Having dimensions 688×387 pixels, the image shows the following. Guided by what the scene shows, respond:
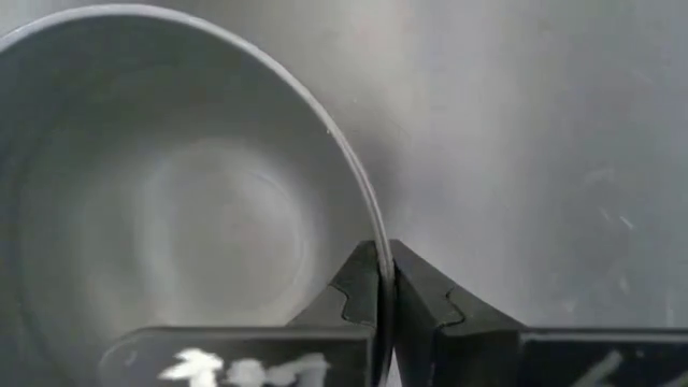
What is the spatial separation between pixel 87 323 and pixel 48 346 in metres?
0.014

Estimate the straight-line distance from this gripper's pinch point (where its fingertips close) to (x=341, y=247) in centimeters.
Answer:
2.6

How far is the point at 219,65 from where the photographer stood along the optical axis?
0.114 metres

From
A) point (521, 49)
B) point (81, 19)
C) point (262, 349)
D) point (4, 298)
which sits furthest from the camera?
point (521, 49)

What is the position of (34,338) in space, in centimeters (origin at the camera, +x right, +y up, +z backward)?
(-12.1, -5.6, -13.3)

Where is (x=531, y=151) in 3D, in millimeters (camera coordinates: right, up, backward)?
(115, 27, -213)

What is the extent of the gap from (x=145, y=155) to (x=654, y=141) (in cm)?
28.0

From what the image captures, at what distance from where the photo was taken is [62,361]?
0.136 m

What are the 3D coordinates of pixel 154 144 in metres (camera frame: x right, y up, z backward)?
(-0.078, 0.020, -0.139)

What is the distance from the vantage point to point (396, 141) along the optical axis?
21.5 cm

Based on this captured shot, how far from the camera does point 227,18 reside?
0.683 feet

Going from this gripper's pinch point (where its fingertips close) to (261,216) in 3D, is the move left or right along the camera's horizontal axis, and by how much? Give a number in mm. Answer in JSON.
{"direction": "left", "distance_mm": 46}

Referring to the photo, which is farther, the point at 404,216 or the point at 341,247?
the point at 404,216

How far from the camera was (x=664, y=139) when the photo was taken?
20.9 cm

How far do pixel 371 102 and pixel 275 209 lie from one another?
4.04 inches

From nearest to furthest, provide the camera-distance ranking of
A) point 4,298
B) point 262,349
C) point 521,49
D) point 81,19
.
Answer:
point 262,349
point 81,19
point 4,298
point 521,49

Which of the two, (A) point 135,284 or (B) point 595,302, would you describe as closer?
(A) point 135,284

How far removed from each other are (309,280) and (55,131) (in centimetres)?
11.0

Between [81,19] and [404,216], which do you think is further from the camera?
[404,216]

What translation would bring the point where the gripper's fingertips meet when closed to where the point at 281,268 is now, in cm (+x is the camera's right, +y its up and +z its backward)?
(-3.8, -1.3, -3.9)

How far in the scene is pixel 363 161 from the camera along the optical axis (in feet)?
0.715

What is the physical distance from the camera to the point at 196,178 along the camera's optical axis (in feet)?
0.475

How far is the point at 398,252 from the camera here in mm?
94

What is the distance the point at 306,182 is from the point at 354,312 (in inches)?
3.12

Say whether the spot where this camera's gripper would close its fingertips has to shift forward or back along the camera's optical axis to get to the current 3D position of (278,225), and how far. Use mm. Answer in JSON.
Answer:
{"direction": "forward", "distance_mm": 37}

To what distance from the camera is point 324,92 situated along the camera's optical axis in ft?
0.697

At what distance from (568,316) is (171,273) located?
0.240 m
